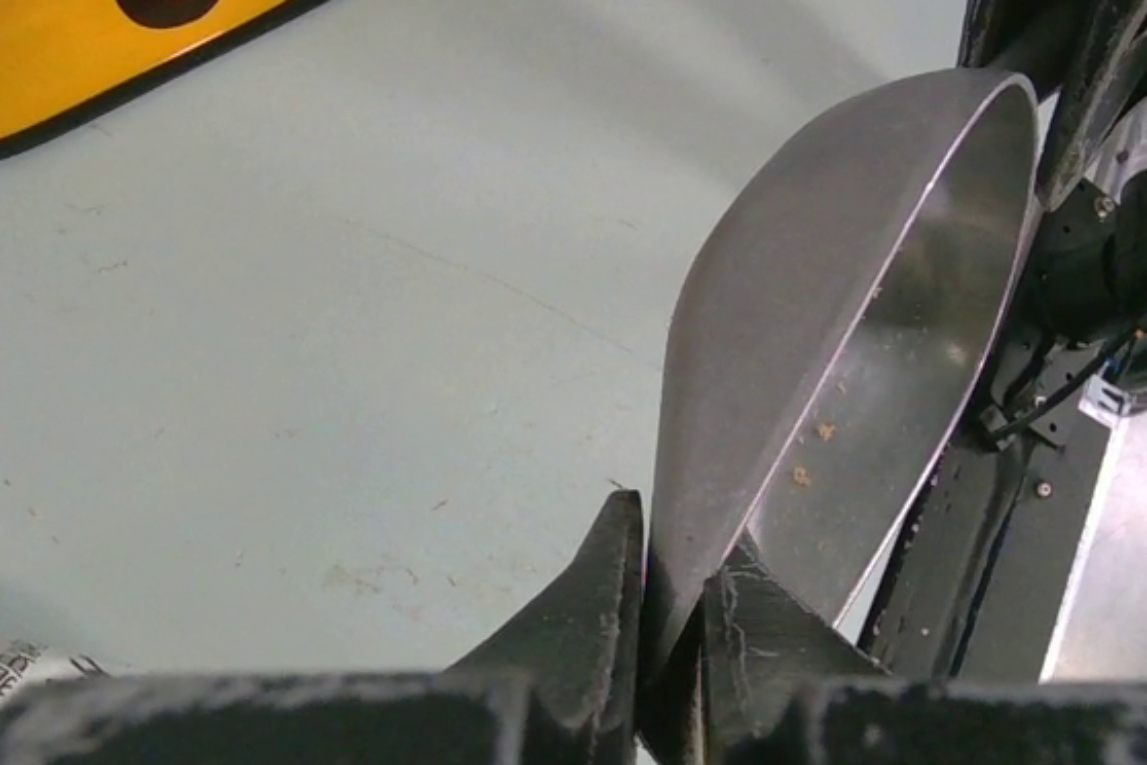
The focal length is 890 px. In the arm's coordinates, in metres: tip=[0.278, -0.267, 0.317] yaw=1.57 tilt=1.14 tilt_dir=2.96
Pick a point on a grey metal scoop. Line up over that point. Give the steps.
Grey metal scoop: pixel (856, 264)
Spot straight below the gripper: (676, 514)
Gap right in the picture ≈ 0.014 m
Gap up in the picture ≈ 0.033 m
Picture right, in the arm's axes = (cos(yaw), sin(yaw)) = (cos(1.57), sin(1.57)) = (0.001, 1.000)
Picture up, in the arm's axes = (-sin(yaw), cos(yaw)) = (-1.000, 0.001)
Move = gap right × picture right + gap up × picture up = 0.014 × (0.001, 1.000) + 0.033 × (-1.000, 0.001) = (-0.033, 0.014) m
Goal = tip + move = (0.278, -0.267) + (-0.033, 0.014) = (0.245, -0.253) m
Length of the move = √((-0.033)² + 0.014²) = 0.036 m
Already lined up (within 0.02 m)? 0.036 ≥ 0.02, so no
